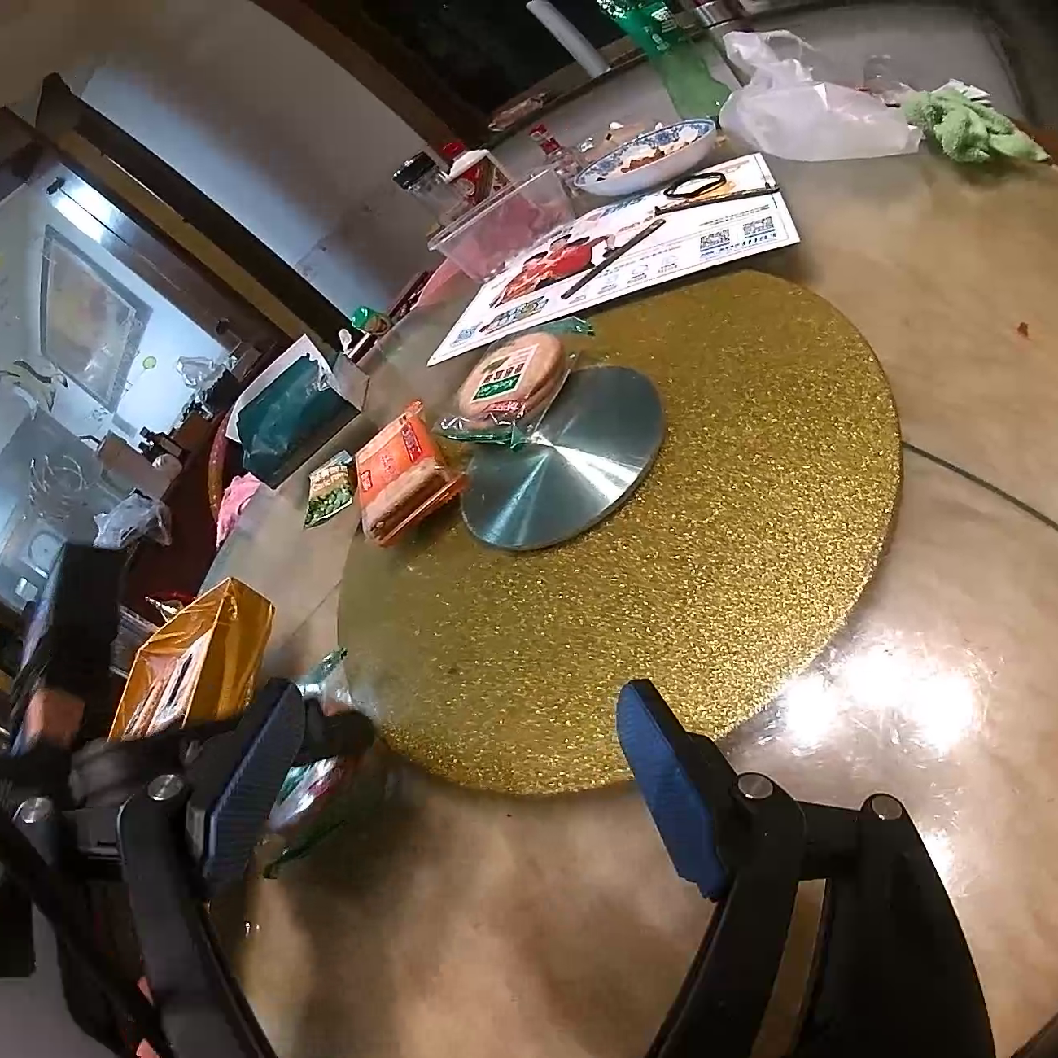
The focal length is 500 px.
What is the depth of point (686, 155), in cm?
32.3
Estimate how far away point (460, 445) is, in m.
0.311
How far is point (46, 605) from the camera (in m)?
0.117
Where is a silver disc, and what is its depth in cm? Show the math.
Position in the image: (598, 439)
Opposite edges: (474, 535), (656, 391)
Size in pixels = sqrt((656 - 474)^2 + (535 - 391)^2) = 232 px
True size ≈ 11.4 cm
Depth = focal length * true size / size in pixels = 500 * 11.4 / 232 = 24.6 cm
